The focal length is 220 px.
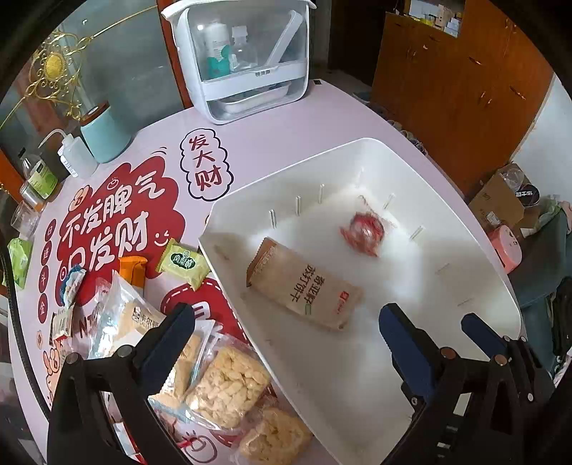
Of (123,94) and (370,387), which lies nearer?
(370,387)

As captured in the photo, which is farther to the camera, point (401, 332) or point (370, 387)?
point (370, 387)

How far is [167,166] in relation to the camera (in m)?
0.35

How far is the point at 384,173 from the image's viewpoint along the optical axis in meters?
0.26

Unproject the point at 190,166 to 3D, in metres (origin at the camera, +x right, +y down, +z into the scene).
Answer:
(-0.164, -0.132, 0.343)

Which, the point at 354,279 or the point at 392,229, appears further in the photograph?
the point at 392,229

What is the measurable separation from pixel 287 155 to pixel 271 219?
0.15m

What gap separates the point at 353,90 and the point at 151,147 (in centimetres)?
241.5

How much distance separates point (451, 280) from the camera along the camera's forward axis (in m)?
0.22

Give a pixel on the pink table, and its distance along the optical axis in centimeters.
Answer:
[268, 140], 36.9 centimeters

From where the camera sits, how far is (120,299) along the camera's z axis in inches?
7.79

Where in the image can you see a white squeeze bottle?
(74, 157)

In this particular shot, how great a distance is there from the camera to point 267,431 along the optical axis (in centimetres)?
15.1

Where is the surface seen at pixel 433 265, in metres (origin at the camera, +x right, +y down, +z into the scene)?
(0.199, 0.030, 0.244)

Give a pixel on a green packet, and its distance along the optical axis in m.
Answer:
[183, 264], 0.243 m

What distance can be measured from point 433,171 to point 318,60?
298.5cm

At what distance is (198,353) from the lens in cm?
19.6

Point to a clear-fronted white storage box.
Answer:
(247,61)

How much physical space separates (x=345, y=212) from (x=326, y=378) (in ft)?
0.69

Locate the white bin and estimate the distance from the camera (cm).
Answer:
(228, 211), 21.3 cm

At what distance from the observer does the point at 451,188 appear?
31.6 cm

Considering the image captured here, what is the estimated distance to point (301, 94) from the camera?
427mm

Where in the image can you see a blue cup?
[104, 134]
